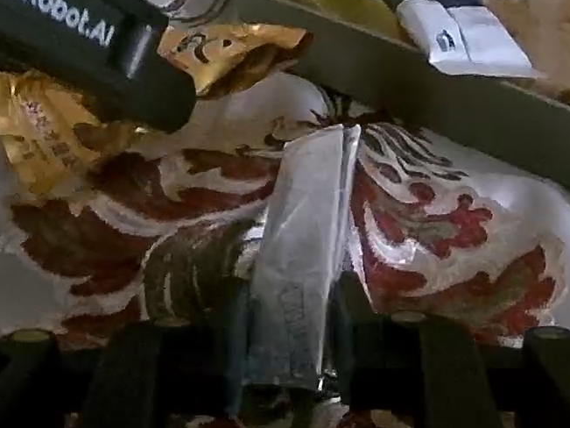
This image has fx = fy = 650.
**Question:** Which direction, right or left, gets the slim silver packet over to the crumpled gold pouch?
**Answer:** left

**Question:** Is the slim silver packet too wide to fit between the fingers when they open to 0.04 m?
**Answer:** no

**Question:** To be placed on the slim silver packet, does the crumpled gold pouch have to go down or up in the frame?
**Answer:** down

